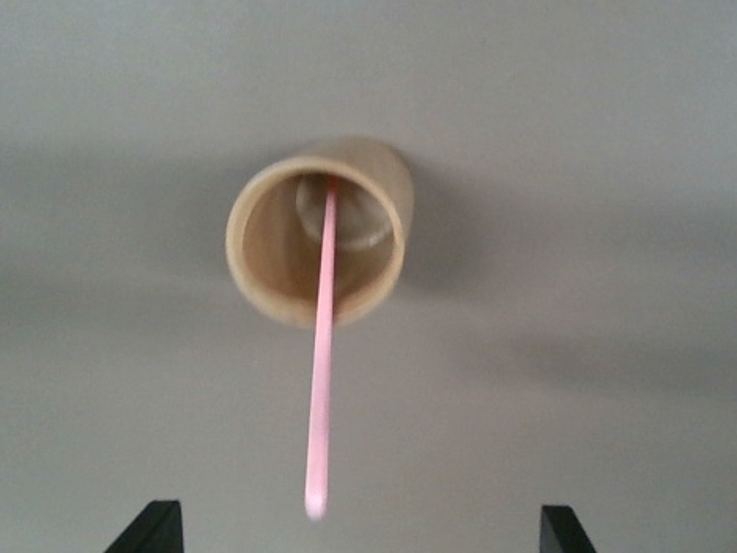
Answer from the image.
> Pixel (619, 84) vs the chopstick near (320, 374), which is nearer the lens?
the chopstick near (320, 374)
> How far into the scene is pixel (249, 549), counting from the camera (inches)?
19.8 in
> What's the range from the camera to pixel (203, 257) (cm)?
42.8 cm
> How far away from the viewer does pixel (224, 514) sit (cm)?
49.5 cm
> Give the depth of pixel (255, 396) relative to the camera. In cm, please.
45.7 cm
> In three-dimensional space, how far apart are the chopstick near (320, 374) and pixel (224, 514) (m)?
0.294 m
